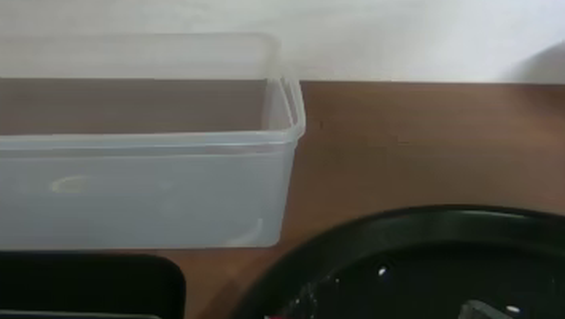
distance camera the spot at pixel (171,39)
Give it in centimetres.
44.4
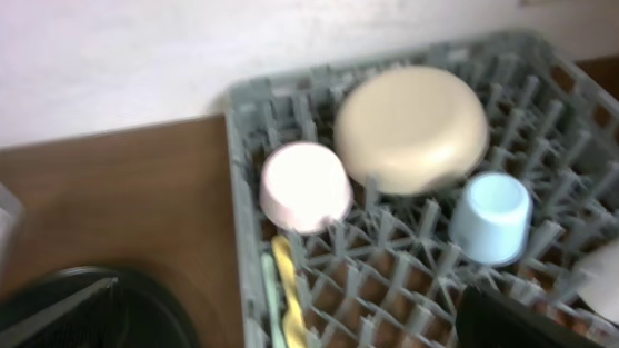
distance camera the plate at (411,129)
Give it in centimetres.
44.9
